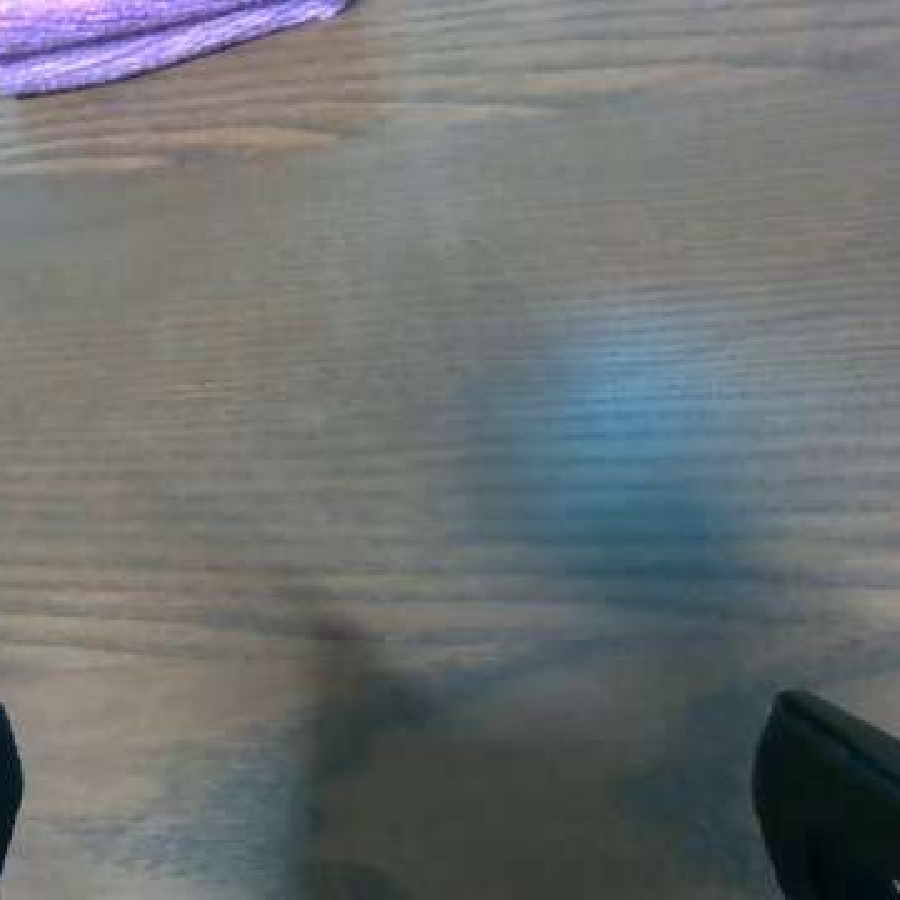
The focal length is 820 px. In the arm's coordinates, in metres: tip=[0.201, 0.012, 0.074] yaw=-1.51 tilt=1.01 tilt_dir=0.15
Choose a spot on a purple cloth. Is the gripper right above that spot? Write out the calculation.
Purple cloth: pixel (51, 46)
Where the gripper would land: (423, 825)
Offset right in the picture ≈ -0.130 m
Offset up in the picture ≈ 0.264 m
Picture right, in the arm's axes = (cos(yaw), sin(yaw)) = (cos(-1.51), sin(-1.51)) = (0.061, -0.998)
Picture up, in the arm's axes = (-sin(yaw), cos(yaw)) = (0.998, 0.061)
Move = offset right × picture right + offset up × picture up = -0.130 × (0.061, -0.998) + 0.264 × (0.998, 0.061) = (0.256, 0.146) m
Target = tip + move = (0.201, 0.012) + (0.256, 0.146) = (0.457, 0.158) m
Length of the move = √(0.256² + 0.146²) = 0.295 m
Lined up (within 0.02 m)? 0.295 ≥ 0.02, so no
